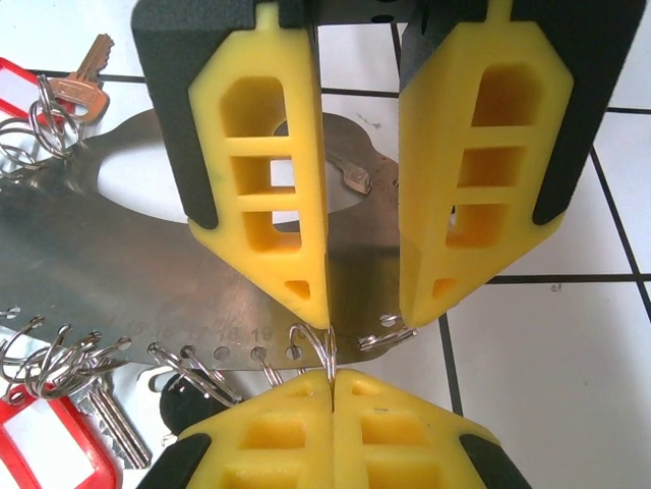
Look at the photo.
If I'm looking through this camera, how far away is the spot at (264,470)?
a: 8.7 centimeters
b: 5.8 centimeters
b: 5.8 centimeters
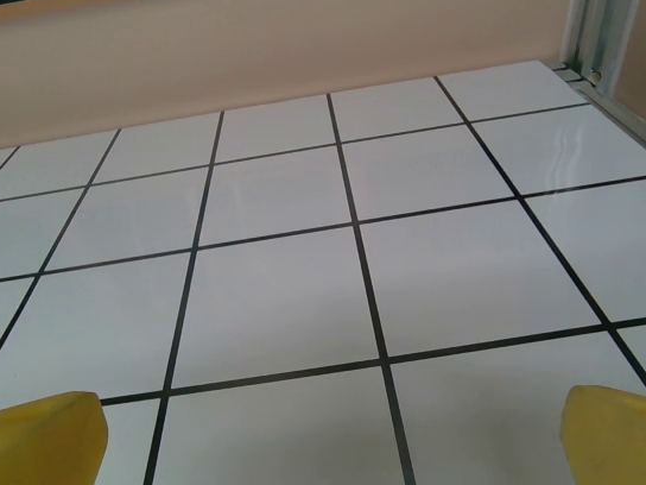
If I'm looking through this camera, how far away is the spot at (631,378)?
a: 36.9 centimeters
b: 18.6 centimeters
b: 18.6 centimeters
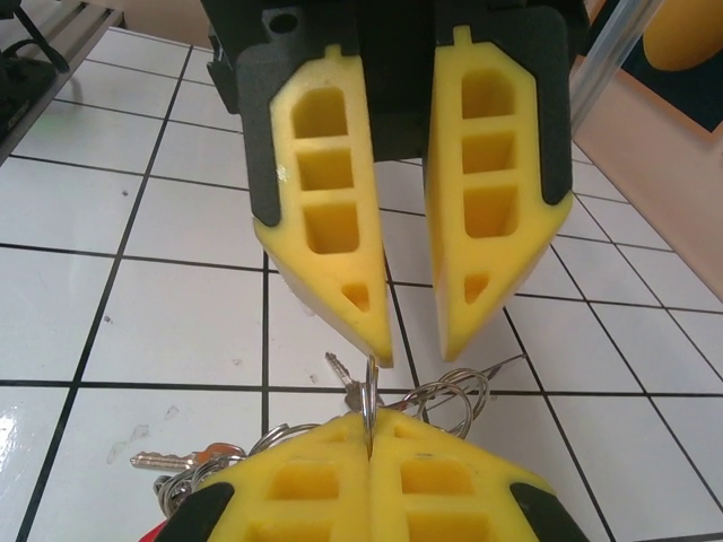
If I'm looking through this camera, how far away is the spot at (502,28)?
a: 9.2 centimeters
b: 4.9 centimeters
a: 9.2 centimeters
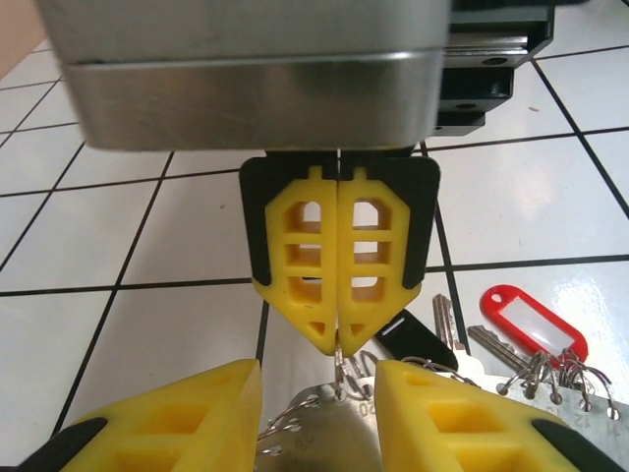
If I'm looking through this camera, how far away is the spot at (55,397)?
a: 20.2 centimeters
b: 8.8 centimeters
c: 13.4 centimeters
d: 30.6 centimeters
a: 20.2 centimeters
